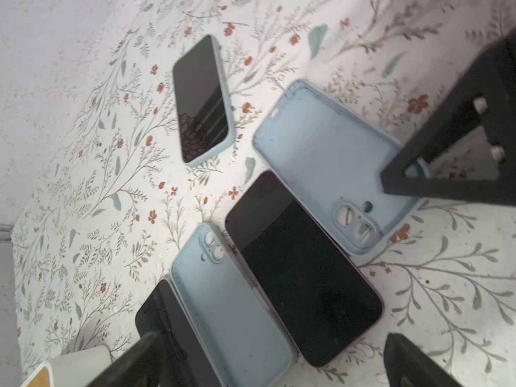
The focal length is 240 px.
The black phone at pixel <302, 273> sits 19 centimetres from the camera.
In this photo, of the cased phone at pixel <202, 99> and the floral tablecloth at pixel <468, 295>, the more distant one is the cased phone.
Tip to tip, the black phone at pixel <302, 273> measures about 15 centimetres.
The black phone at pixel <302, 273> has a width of 7 centimetres.
